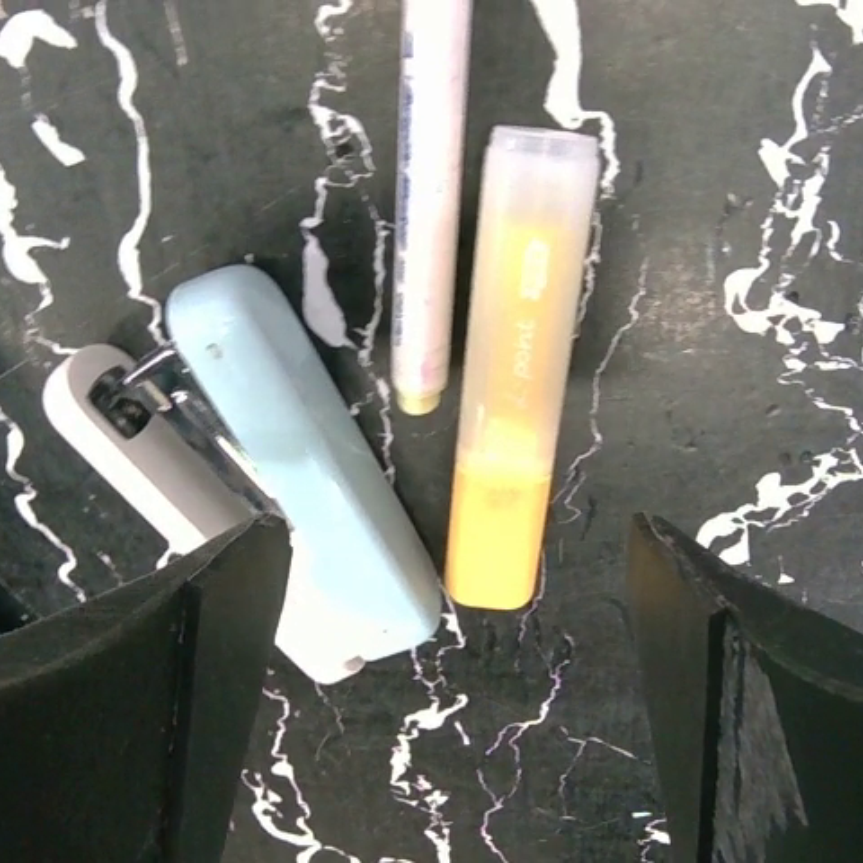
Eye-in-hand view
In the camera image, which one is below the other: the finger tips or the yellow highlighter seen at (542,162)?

The finger tips appear below the yellow highlighter seen at (542,162) in the camera image.

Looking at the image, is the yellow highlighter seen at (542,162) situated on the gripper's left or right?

Right, as far as I can tell.

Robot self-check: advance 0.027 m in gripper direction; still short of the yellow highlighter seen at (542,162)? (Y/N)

Y

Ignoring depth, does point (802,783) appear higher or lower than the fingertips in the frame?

Point (802,783) is lower in the frame.

